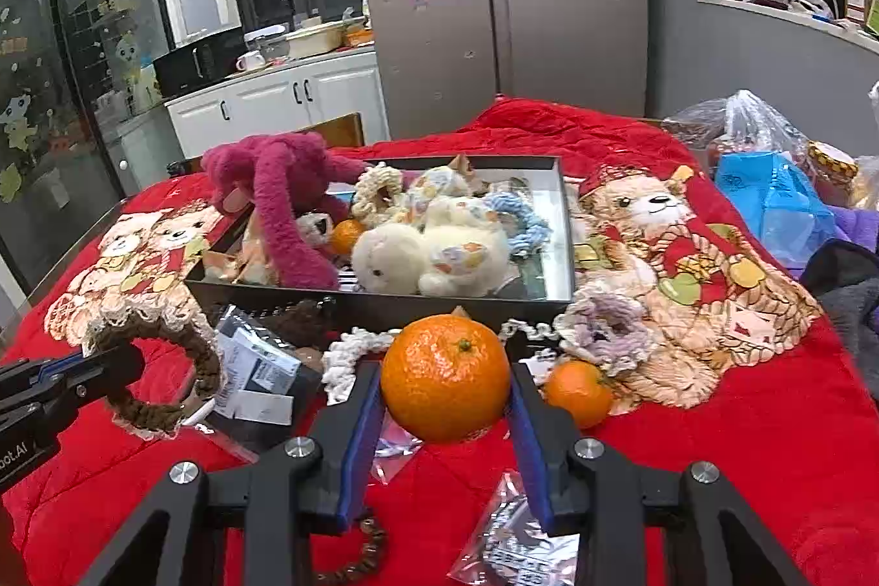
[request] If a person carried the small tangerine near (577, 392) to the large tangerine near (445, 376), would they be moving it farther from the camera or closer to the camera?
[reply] Closer.
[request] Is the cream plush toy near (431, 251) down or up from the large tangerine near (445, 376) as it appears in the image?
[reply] Up.
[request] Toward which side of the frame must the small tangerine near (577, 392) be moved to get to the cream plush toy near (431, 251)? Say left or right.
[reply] Left.
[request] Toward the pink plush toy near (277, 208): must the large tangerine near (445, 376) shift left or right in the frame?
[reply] Left.
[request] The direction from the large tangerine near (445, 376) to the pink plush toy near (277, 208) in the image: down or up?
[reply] Up.
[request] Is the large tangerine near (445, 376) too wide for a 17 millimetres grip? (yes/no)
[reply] Yes.
